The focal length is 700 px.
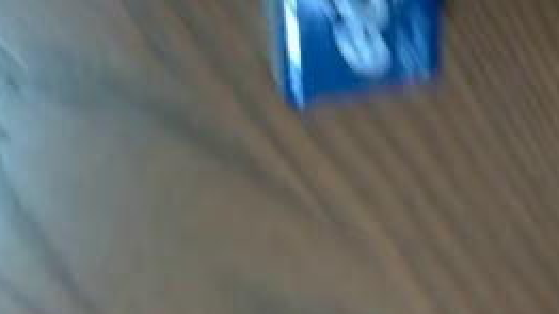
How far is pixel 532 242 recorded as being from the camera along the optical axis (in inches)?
9.00

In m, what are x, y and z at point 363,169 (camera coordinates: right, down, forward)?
(0.024, 0.004, 0.202)

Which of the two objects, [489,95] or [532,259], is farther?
[532,259]

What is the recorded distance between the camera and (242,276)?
213 mm

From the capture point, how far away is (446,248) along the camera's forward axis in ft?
0.73

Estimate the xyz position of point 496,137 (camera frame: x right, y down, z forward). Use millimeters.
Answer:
(62, -5, 205)

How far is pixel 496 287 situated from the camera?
9.27 inches

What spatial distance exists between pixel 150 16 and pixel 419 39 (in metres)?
0.06

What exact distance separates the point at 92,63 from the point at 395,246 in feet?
0.35

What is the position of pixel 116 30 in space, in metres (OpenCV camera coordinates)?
(-0.040, -0.031, 0.169)

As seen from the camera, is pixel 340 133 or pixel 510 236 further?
pixel 510 236

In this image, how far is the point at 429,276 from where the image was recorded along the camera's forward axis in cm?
22.7

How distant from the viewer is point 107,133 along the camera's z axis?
18.1cm

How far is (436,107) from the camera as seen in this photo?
0.20m

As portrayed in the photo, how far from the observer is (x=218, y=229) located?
0.665 feet

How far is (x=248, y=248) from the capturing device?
20.8cm

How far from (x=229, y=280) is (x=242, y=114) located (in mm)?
57

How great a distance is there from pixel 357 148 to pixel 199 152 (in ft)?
0.15

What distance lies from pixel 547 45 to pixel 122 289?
0.14m
